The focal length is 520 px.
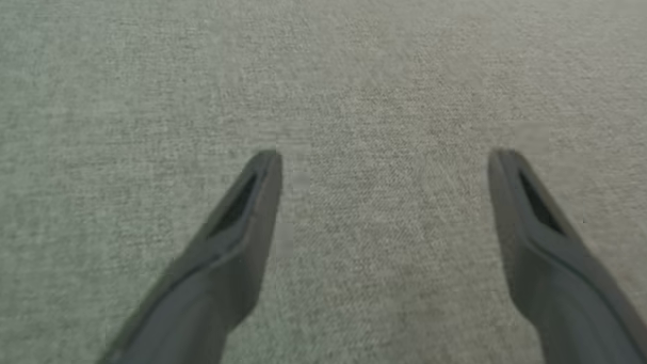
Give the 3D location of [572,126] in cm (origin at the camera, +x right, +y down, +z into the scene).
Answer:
(9.2, -2.0, 18.4)

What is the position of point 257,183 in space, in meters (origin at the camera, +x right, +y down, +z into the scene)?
(-0.012, 0.000, 0.097)

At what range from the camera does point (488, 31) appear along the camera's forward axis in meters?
0.245

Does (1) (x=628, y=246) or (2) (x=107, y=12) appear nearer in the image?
(1) (x=628, y=246)

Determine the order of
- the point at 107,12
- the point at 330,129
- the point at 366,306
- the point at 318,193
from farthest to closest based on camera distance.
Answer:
the point at 107,12 → the point at 330,129 → the point at 318,193 → the point at 366,306

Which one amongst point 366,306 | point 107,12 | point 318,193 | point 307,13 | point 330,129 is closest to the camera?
point 366,306

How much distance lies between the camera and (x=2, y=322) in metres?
0.102

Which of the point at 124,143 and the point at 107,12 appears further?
the point at 107,12

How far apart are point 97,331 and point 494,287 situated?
85 millimetres

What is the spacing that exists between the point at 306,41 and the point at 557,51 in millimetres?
126

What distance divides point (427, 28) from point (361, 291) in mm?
157

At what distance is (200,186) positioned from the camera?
133 millimetres

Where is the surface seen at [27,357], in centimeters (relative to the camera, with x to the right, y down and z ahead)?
(-5.2, 3.0, 9.9)

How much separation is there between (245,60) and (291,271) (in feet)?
0.301

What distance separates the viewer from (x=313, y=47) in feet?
0.660

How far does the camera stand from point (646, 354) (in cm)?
6.1

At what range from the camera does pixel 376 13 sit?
0.239 metres

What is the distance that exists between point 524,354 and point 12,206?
0.379 ft

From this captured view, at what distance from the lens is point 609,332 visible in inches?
2.56

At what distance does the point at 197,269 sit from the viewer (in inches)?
3.12

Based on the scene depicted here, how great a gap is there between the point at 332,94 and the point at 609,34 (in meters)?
0.195

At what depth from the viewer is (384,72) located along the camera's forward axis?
0.641 ft

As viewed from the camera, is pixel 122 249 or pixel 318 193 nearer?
pixel 122 249
